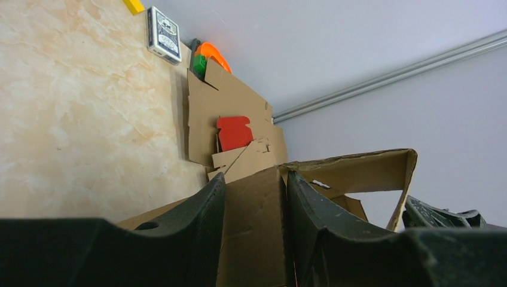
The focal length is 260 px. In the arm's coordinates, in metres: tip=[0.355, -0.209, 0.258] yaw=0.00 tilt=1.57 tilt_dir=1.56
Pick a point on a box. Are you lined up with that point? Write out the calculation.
Box: pixel (162, 30)
Spot straight below the gripper: (35, 245)
Offset right in the picture ≈ 0.003 m
Offset up in the picture ≈ 0.389 m
Picture right, in the arm's axes = (cos(yaw), sin(yaw)) = (cos(0.00), sin(0.00)) = (1.000, 0.000)
Picture up, in the arm's axes = (-sin(yaw), cos(yaw)) = (0.000, 1.000)
Move = offset right × picture right + offset up × picture up = 0.003 × (1.000, 0.000) + 0.389 × (0.000, 1.000) = (0.003, 0.389) m
Target = tip + move = (0.355, -0.209) + (0.003, 0.389) = (0.358, 0.180) m
Distance to move = √(0.003² + 0.389²) = 0.389 m
Lined up (within 0.02 m)? 0.389 ≥ 0.02, so no
